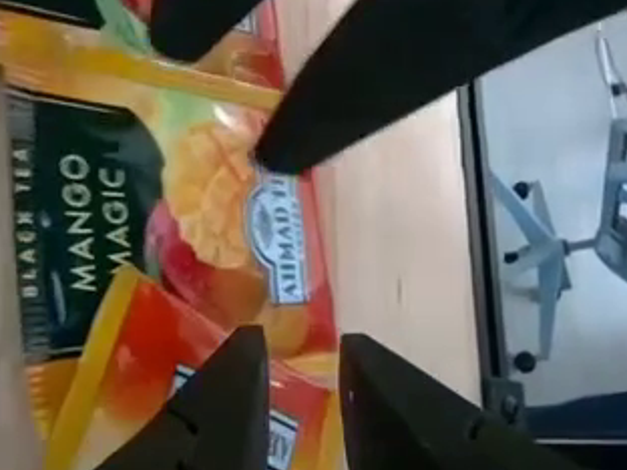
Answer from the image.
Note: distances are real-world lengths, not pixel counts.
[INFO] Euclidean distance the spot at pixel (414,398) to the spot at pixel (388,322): 3.5 inches.
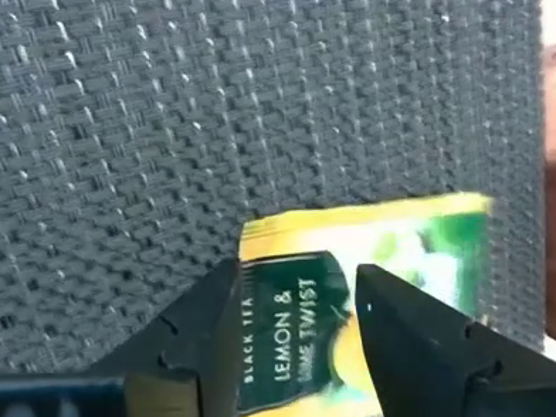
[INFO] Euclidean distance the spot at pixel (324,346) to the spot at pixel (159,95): 3.2 inches.
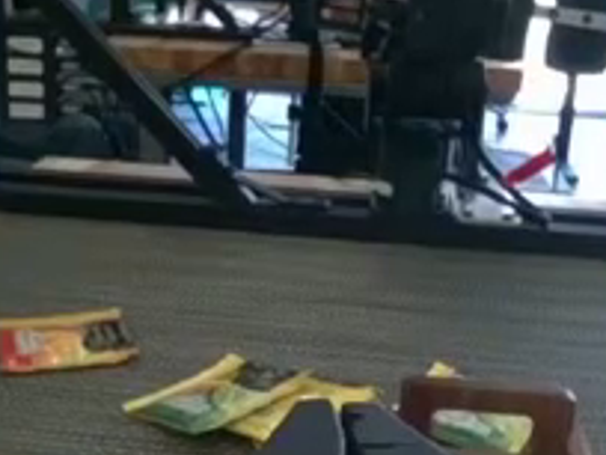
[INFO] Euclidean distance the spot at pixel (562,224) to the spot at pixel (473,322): 8.2 inches.
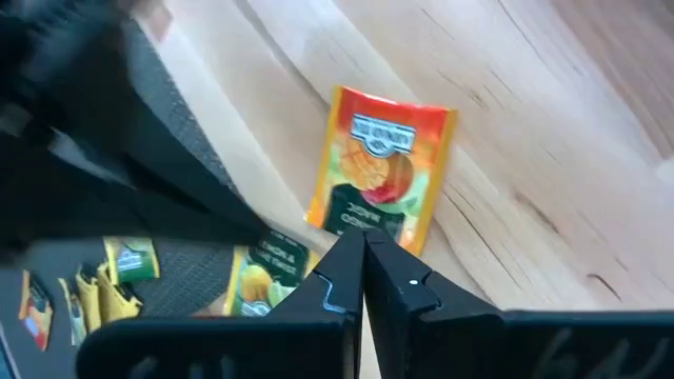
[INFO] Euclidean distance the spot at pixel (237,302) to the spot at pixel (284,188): 3.4 inches.
